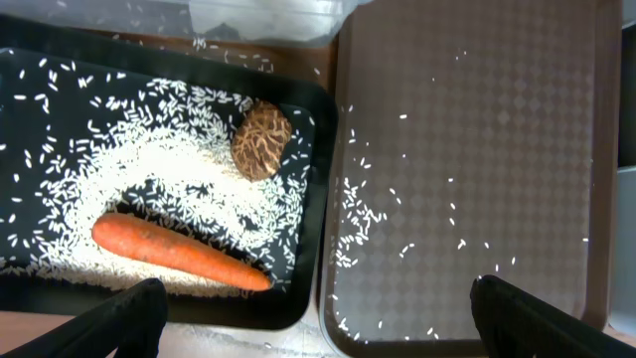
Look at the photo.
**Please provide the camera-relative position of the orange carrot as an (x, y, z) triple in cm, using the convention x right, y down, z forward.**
(-13.1, 4.3, 22.9)

